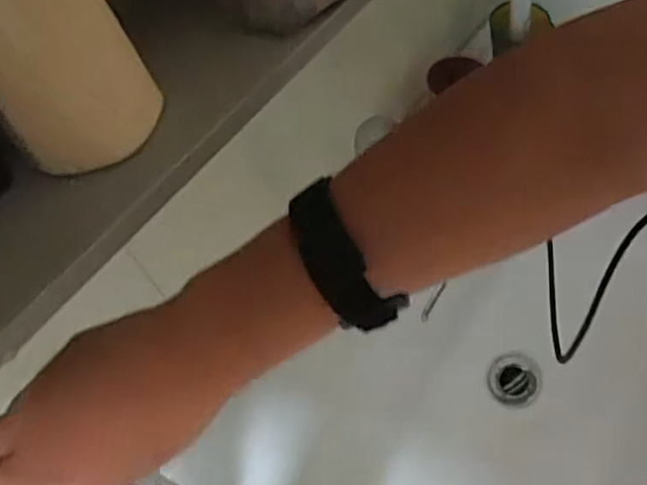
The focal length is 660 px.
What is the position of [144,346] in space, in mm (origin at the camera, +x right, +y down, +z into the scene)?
(-84, 48, 370)

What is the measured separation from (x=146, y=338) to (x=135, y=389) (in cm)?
2.4

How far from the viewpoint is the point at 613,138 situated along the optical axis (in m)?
0.275

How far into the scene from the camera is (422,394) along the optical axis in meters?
0.817

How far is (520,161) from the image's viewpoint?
29.4 cm

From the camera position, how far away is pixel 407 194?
30.9cm

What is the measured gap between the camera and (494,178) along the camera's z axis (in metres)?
0.300

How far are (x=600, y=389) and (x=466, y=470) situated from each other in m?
0.176

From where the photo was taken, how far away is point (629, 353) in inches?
29.46

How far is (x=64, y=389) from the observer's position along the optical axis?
0.380 m

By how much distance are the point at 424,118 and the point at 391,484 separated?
56.1 centimetres

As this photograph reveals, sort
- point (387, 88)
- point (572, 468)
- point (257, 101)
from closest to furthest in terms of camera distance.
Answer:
point (257, 101)
point (572, 468)
point (387, 88)

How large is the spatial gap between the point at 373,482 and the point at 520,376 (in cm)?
20.4

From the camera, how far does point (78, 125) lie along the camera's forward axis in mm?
328

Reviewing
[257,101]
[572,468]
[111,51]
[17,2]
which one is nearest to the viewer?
[17,2]

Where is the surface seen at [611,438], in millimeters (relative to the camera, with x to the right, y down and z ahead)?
(324, 219, 739)

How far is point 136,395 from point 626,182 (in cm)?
25.8

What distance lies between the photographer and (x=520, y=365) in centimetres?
81.1

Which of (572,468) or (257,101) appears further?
(572,468)

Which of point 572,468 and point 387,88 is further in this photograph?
point 387,88

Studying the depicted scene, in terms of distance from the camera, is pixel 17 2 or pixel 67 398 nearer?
pixel 17 2

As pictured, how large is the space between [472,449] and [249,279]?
0.515 meters

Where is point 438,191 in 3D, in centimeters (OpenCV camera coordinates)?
(5.4, -2.4, 30.6)
